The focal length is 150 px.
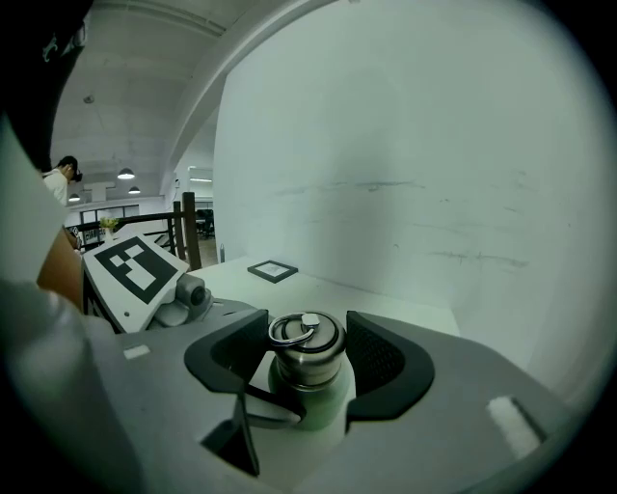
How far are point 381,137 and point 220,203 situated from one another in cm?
88.7

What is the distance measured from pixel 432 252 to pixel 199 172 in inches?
211.01

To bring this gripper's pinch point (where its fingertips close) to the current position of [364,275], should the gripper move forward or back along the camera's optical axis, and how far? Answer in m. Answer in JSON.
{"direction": "forward", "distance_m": 0.281}

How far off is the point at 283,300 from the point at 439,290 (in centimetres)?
39.4

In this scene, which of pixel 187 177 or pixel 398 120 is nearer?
pixel 398 120

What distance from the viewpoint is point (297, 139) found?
432 mm

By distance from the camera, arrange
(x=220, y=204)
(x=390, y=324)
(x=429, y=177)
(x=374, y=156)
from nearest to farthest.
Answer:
(x=390, y=324), (x=429, y=177), (x=374, y=156), (x=220, y=204)

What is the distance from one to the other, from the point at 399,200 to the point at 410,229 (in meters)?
0.073

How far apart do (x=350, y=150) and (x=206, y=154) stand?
4.928 meters

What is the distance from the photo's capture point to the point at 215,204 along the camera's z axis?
2.788 feet

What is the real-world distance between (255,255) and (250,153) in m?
0.472

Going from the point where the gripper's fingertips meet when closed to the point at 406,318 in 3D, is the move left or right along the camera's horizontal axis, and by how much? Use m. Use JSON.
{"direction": "right", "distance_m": 0.223}

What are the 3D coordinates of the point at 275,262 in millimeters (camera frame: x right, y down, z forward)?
(-137, 82, 573)

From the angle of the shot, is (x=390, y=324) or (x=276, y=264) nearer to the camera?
(x=390, y=324)

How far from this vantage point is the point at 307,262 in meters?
0.496

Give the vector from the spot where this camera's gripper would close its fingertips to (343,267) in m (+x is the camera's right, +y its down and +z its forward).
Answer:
(0.109, 0.022, 0.315)

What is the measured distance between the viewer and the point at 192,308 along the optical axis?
100 mm

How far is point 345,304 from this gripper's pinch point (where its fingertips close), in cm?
27.3

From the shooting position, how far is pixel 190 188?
11.916 feet

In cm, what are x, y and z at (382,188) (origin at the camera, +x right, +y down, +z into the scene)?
(18.0, -13.3, 32.6)

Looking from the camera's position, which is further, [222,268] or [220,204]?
[220,204]

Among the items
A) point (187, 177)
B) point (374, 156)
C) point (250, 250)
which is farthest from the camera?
point (187, 177)

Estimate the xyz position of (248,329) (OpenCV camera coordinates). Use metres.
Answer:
(-0.034, 0.048, 0.070)

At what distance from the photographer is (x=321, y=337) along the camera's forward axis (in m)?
0.081

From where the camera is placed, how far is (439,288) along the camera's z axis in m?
0.279

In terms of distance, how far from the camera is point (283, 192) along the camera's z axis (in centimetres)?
50.2

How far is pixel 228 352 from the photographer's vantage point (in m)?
0.053
